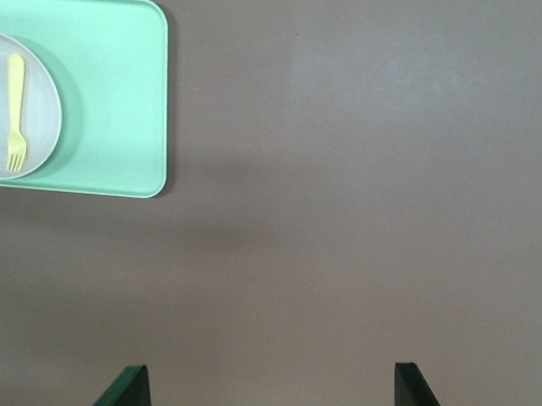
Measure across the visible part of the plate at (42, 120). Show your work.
Real span ≈ 19.6 cm
Edge pixels: (7, 36), (7, 179)
Span in pixels = 179 − 36 = 143 px
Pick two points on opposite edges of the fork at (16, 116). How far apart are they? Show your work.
Real span ≈ 16.2 cm
Edge pixels: (16, 53), (16, 171)
Span in pixels = 171 − 53 = 118 px
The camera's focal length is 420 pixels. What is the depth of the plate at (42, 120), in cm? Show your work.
Distance from the camera = focal length × real span / span in pixels = 420 × 19.6 / 143 = 57.6 cm
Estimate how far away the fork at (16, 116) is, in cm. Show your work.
Distance from the camera = focal length × real span / span in pixels = 420 × 16.2 / 118 = 57.7 cm
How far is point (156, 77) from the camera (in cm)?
56.6
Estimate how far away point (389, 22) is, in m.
0.54
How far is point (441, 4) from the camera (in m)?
0.54
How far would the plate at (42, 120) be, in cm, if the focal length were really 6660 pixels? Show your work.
Distance from the camera = focal length × real span / span in pixels = 6660 × 19.6 / 143 = 912.8 cm
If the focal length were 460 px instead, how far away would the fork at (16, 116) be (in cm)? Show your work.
Distance from the camera = focal length × real span / span in pixels = 460 × 16.2 / 118 = 63.2 cm
